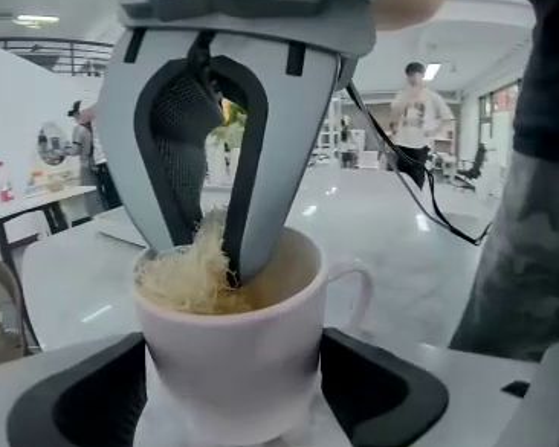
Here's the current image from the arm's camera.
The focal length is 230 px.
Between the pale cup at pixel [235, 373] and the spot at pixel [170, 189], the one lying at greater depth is the spot at pixel [170, 189].
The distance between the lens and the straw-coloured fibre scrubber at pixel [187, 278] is 8.0 centimeters.
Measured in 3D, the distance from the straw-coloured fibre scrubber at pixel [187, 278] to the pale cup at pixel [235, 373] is 3.8 centimeters.
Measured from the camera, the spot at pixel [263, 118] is 9.2 centimeters away.
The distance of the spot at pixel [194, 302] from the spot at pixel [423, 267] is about 27.2 centimeters.
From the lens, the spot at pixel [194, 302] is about 7.3 centimeters away.
